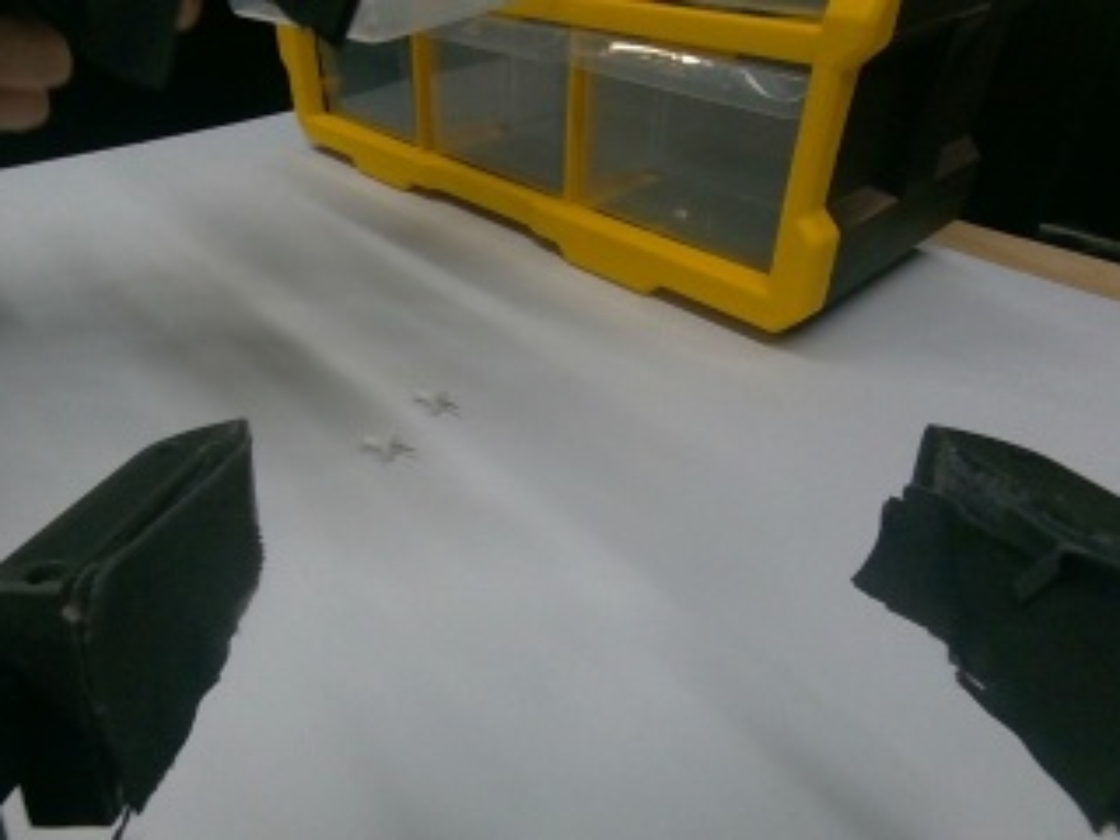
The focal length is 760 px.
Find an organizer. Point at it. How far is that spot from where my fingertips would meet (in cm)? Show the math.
Where the fingertips would meet: pixel (558, 463), depth ≈ 11.2 cm
Organizer: pixel (719, 141), depth ≈ 30.4 cm
Forward = object depth - fingertip depth = 30.4 - 11.2 = 19.2 cm
Right of the fingertips ≈ 8.0 cm
Down from the fingertips ≈ -11.8 cm
Total distance = sqrt(forward^2 + right^2 + down^2) = sqrt(19.2^2 + 8.0^2 + (-11.8)^2) = 23.9 cm
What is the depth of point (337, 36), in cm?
23.1
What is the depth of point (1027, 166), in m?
1.472
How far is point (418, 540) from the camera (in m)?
0.234
